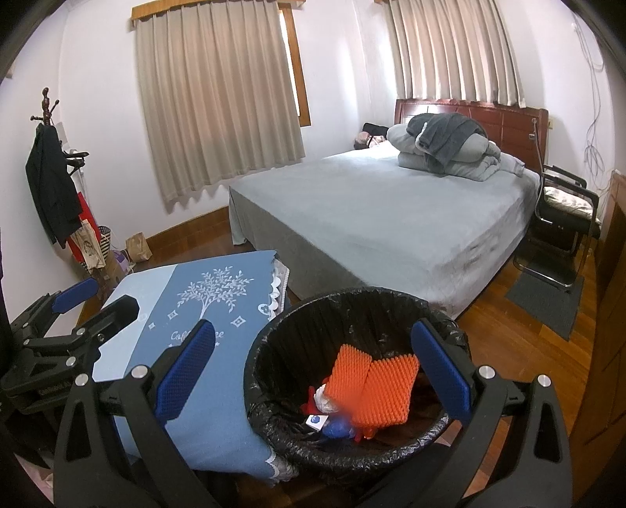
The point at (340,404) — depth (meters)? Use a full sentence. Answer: Judging by eye, the point at (340,404) is 0.33 meters from the camera.
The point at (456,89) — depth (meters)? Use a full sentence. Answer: Judging by eye, the point at (456,89) is 1.57 meters from the camera.
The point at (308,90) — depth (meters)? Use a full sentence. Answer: Judging by eye, the point at (308,90) is 2.22 meters from the camera.
